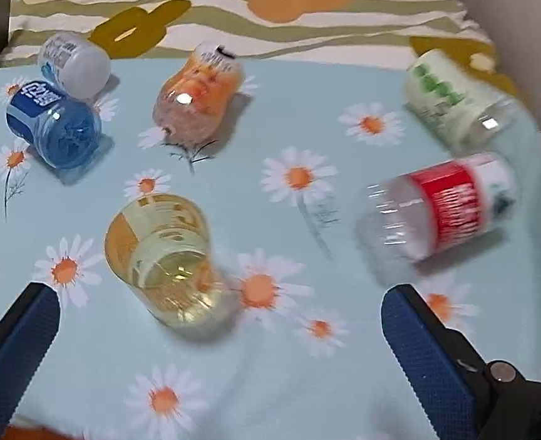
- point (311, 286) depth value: 27.6 cm.
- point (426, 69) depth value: 31.9 cm.
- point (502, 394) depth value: 6.7 cm.
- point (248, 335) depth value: 25.8 cm.
